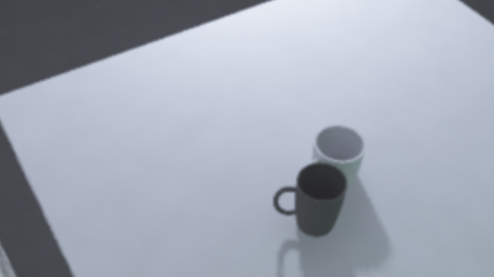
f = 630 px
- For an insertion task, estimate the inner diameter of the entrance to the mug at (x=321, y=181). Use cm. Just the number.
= 8.1
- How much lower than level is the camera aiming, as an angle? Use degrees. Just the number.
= 47
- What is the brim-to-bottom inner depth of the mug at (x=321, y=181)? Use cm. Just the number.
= 11.0
